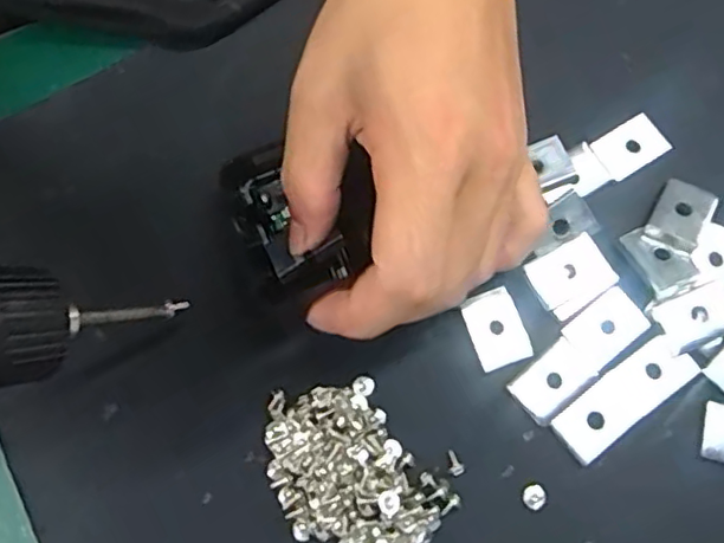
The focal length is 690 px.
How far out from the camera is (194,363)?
265 millimetres

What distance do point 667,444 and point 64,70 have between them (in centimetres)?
28.7

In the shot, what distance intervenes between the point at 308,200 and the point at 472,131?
64 millimetres

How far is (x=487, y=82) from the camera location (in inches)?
8.03

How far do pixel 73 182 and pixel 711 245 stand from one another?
10.06 inches

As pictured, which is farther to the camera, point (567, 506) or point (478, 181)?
point (567, 506)

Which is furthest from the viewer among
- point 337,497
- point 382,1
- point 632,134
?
point 632,134

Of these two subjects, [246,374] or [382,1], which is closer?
[382,1]

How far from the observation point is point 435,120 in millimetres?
193

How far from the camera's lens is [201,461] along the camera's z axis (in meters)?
0.256

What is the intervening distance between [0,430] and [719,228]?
0.282 m

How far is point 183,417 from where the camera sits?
0.261 m

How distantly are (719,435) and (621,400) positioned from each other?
0.036 meters

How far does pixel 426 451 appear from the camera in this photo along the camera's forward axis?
0.251 metres

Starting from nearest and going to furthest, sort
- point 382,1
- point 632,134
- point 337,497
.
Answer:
point 382,1 → point 337,497 → point 632,134

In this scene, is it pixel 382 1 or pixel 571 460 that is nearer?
pixel 382 1

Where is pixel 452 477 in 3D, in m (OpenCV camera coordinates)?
(0.032, 0.073, 0.248)

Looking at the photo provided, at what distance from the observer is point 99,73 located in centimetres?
30.0

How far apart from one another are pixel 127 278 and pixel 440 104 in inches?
5.83

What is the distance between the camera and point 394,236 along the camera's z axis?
0.633 ft

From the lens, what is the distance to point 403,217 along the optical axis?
0.191 meters

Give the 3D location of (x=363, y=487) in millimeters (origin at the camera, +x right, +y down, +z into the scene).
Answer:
(1, 75, 243)

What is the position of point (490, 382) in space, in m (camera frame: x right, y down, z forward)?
(0.048, 0.041, 0.256)
